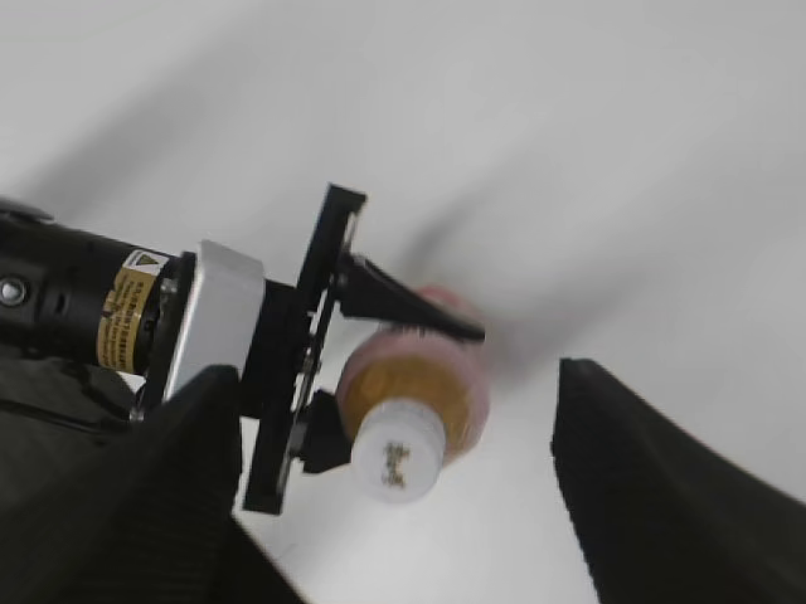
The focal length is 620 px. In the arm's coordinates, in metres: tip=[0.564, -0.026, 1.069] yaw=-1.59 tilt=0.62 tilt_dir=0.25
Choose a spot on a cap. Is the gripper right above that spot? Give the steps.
Cap: at (398, 452)
Where the gripper would land: (459, 395)
Error right in the image ~ -0.018 m
Error up in the image ~ -0.018 m
Image right, in the arm's axes = (cos(yaw), sin(yaw)) = (cos(-1.59), sin(-1.59)) = (-0.019, -1.000)
Image up, in the arm's axes = (-sin(yaw), cos(yaw)) = (1.000, -0.019)
Move = error right * image right + error up * image up = -0.018 * (-0.019, -1.000) + (-0.018) * (1.000, -0.019) = (-0.018, 0.018) m
Goal = tip + move = (0.564, -0.026) + (-0.018, 0.018) = (0.546, -0.008) m
Distance to move = sqrt((-0.018)**2 + 0.018**2) = 0.025 m
Lined up (within 0.02 m)? 0.025 >= 0.02, so no
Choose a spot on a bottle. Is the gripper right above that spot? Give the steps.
Bottle: at (422, 378)
Where the gripper would land: (459, 395)
Error right in the image ~ -0.015 m
Error up in the image ~ 0.008 m
Image right, in the arm's axes = (cos(yaw), sin(yaw)) = (cos(-1.59), sin(-1.59)) = (-0.019, -1.000)
Image up, in the arm's axes = (-sin(yaw), cos(yaw)) = (1.000, -0.019)
Move = error right * image right + error up * image up = -0.015 * (-0.019, -1.000) + 0.008 * (1.000, -0.019) = (0.008, 0.015) m
Goal = tip + move = (0.564, -0.026) + (0.008, 0.015) = (0.572, -0.011) m
Distance to move = sqrt(0.008**2 + 0.015**2) = 0.017 m
Lined up (within 0.02 m)? 0.017 < 0.02, so yes
